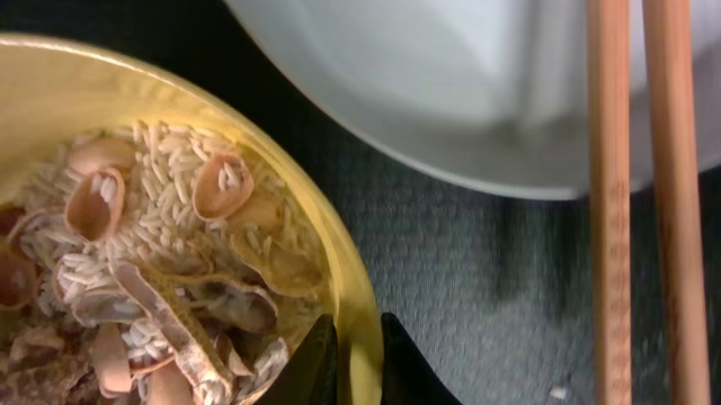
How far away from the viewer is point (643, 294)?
0.132 meters

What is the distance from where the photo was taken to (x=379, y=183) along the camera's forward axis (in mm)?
122

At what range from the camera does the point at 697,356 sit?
8.8 cm

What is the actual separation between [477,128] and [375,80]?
3.6cm

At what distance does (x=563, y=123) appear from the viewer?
0.117 meters

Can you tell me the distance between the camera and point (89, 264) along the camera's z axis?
0.109m

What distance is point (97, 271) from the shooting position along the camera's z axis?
10.9cm

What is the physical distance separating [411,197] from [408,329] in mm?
50

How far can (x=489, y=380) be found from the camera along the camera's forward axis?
0.466ft

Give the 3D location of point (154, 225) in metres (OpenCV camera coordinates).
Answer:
(-0.062, 0.006, 0.110)

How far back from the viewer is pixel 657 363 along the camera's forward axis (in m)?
0.139

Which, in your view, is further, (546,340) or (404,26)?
(546,340)

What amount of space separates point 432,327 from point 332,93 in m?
0.090

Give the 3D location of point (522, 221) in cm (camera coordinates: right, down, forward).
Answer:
(5.6, 0.6, 12.7)

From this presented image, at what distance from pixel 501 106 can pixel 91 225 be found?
132mm

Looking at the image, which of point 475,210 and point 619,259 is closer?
point 619,259

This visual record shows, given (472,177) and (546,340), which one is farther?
(546,340)

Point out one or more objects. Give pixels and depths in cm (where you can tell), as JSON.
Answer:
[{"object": "white plate", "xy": [452, 91], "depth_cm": 11.4}, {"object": "wooden chopsticks", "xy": [614, 203], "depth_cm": 9.2}, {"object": "small yellow bowl", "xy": [68, 78]}]
